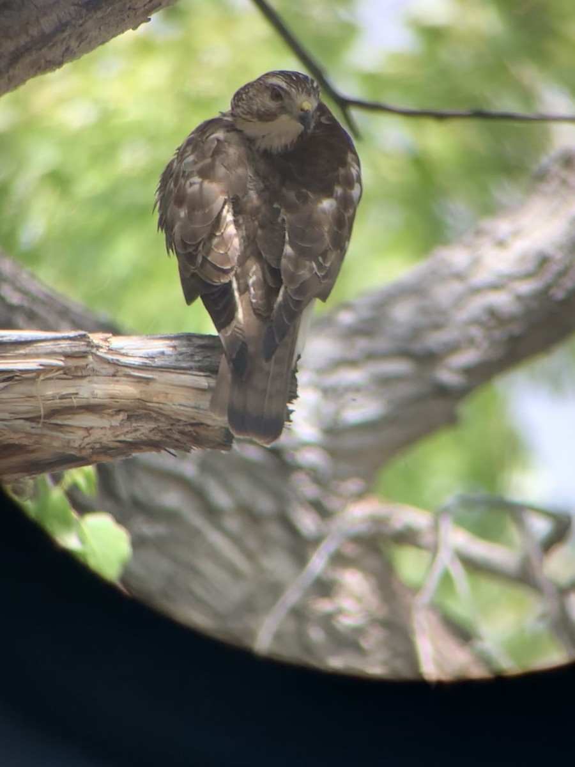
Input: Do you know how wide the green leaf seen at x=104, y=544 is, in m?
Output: 0.05 metres
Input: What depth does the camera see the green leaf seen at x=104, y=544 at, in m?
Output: 1.36 metres
